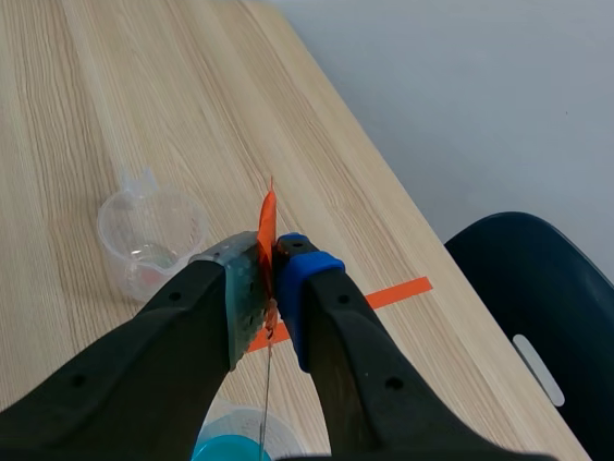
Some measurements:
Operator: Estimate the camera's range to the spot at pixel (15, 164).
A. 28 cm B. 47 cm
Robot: B. 47 cm
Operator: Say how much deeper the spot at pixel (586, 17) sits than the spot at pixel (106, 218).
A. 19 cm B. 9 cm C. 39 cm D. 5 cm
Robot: C. 39 cm
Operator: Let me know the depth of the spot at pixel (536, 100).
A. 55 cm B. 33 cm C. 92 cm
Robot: C. 92 cm
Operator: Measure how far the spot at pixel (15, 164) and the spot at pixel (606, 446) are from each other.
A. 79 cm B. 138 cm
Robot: A. 79 cm
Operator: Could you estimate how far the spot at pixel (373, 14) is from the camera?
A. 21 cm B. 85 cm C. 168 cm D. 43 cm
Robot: B. 85 cm
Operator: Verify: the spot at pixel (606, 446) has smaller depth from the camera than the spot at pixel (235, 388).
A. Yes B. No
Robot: B. No
